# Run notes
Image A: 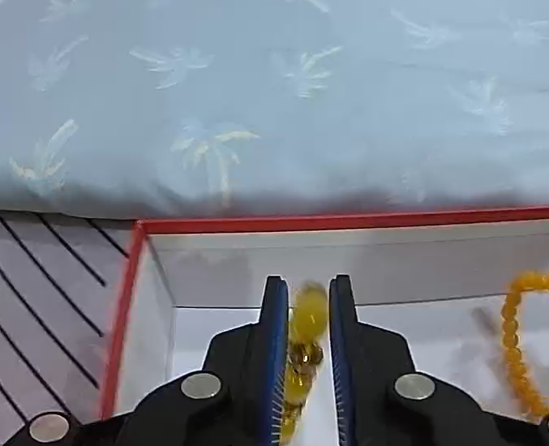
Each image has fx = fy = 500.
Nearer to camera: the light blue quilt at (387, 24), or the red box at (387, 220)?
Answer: the red box
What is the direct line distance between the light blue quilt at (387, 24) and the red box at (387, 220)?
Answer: 18.6 centimetres
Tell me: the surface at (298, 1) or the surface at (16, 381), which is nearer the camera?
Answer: the surface at (16, 381)
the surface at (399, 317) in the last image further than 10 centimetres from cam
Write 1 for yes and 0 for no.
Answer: 1
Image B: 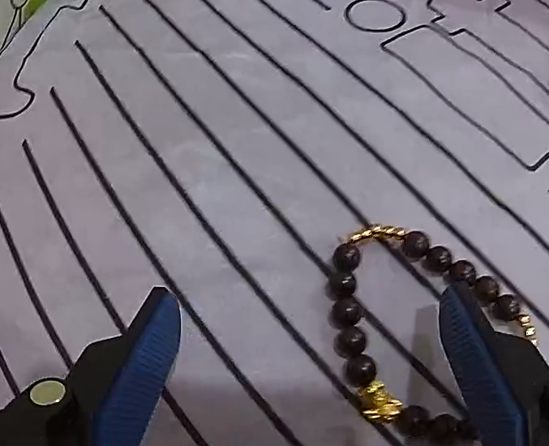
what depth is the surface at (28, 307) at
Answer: 13.5 centimetres
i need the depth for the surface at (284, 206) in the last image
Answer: 15.0 centimetres
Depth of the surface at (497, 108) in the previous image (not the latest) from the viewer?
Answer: 25.9 centimetres
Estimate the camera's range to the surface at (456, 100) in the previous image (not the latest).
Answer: 26.3 centimetres
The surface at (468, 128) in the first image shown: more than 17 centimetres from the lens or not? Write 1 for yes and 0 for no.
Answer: 1
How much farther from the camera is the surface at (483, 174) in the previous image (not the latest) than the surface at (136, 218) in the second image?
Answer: 8.1 centimetres
